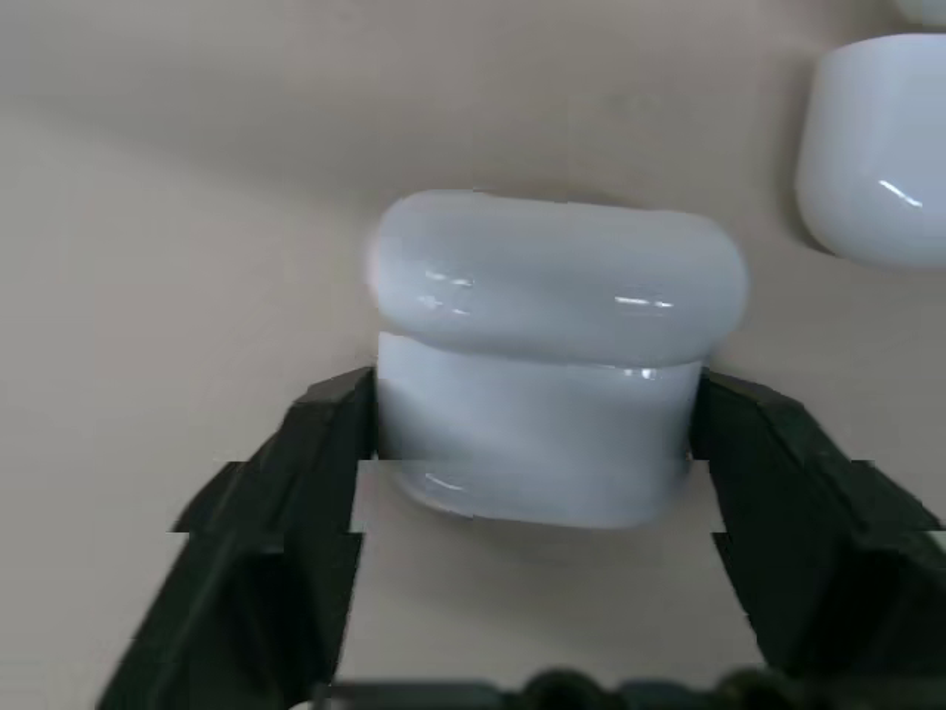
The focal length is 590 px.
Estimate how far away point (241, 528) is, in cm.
6.3
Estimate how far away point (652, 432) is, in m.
0.09
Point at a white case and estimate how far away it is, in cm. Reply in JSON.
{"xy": [555, 372], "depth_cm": 8.5}
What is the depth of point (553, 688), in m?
0.06
